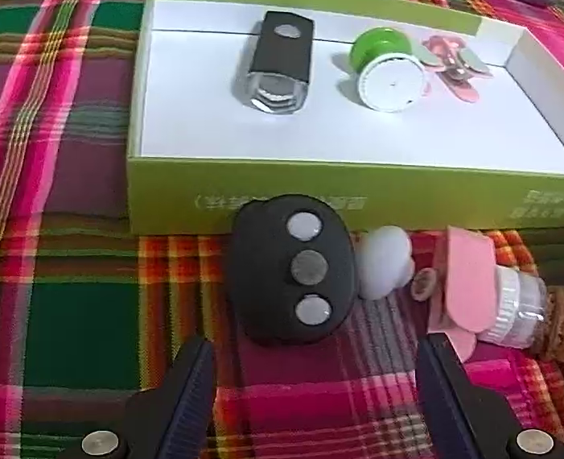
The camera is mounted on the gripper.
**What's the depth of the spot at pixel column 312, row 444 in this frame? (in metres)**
0.133 m

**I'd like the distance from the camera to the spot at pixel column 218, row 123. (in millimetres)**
211 mm

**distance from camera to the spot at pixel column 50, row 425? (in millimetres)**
121 mm

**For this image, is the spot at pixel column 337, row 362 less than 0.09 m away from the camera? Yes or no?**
no

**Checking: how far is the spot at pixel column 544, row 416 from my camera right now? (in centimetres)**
14.7 cm

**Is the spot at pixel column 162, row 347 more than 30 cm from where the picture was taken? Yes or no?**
no

